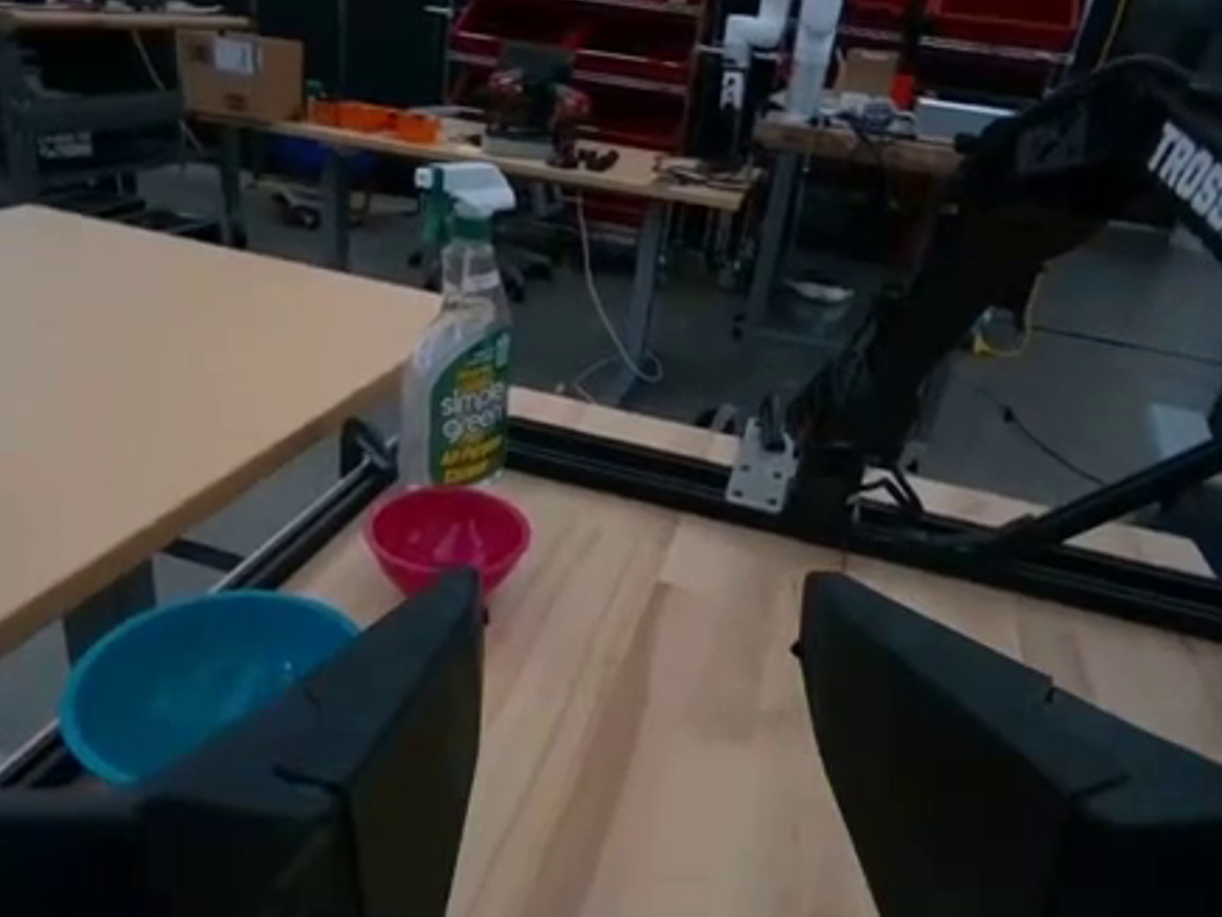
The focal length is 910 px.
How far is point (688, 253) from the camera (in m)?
4.559
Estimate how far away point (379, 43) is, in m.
4.441
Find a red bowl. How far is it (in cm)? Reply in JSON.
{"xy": [441, 525], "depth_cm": 70.0}
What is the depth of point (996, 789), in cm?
6.8
